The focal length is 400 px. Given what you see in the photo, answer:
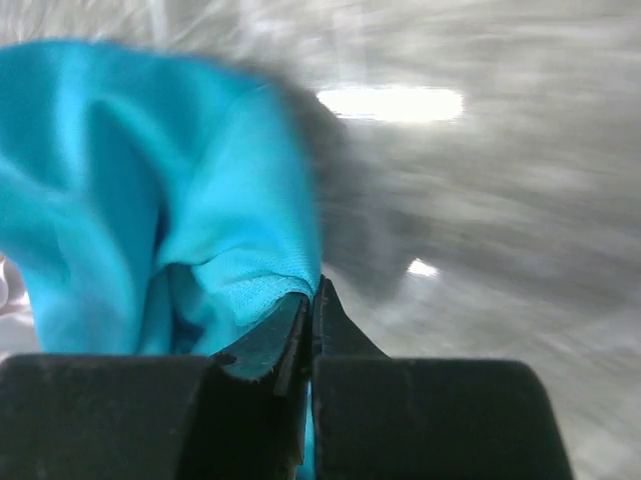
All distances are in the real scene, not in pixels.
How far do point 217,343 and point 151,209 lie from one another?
7.7cm

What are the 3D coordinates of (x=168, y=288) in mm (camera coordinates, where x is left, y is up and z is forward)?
(86, -27, 212)

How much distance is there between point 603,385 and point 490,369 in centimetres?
16.5

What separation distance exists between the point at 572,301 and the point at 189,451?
16.3 centimetres

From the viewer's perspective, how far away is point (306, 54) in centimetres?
17.5

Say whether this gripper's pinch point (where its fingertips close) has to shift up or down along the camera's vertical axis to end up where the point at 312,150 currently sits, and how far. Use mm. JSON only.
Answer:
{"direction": "up", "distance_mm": 60}

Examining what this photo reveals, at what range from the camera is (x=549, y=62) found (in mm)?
136

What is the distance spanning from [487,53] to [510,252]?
0.08m

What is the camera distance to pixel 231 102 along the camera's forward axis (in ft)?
0.59

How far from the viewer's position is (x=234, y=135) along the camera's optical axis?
17.6cm

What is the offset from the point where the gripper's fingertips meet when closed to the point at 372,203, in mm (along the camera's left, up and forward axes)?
(-25, 34, 31)

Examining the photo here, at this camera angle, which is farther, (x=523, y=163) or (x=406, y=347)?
(x=406, y=347)

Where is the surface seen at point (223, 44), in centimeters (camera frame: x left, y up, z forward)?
(5.1, 9.5, 19.2)

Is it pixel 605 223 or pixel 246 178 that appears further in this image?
pixel 246 178

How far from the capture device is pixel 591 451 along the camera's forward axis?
0.17m

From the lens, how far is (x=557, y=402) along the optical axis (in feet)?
0.55

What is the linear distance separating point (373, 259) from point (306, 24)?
0.11 m

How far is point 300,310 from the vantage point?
0.354ft

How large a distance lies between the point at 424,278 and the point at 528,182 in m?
0.06

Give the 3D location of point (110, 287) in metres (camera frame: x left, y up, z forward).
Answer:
(0.112, -0.026, 0.202)

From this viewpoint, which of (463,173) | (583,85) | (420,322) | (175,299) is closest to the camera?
(583,85)

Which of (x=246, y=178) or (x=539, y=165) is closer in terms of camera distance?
(x=539, y=165)

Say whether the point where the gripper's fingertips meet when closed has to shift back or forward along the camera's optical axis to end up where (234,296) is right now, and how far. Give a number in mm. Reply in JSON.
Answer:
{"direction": "forward", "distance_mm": 24}

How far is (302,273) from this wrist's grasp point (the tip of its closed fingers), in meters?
0.007

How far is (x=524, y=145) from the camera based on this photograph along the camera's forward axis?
147mm

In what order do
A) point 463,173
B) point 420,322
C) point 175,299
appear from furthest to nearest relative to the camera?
point 175,299, point 420,322, point 463,173

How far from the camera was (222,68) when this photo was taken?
0.20 m
